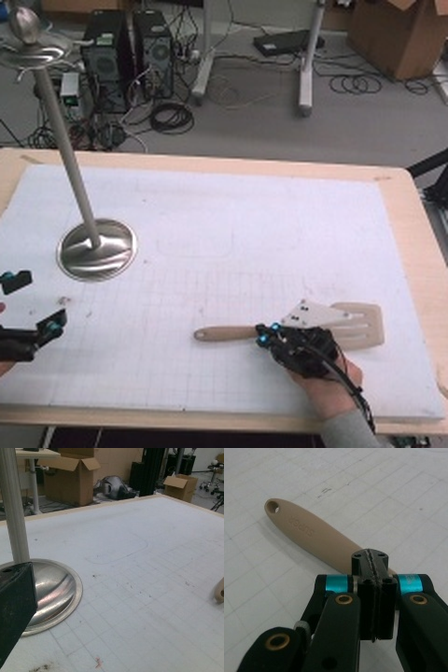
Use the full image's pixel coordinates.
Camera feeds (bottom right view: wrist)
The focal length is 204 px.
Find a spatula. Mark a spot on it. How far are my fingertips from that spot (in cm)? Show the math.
Where the fingertips would meet: at (363, 571), depth ≈ 11.2 cm
Spatula: at (310, 534), depth ≈ 13.0 cm
Forward = object depth - fingertip depth = 13.0 - 11.2 = 1.8 cm
Right of the fingertips ≈ -3.2 cm
Down from the fingertips ≈ -2.3 cm
Total distance = √(forward² + right² + down²) = √(1.8² + (-3.2)² + (-2.3)²) = 4.3 cm
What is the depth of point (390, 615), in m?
0.077
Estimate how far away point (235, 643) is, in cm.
11.3
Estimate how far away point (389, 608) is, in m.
0.076
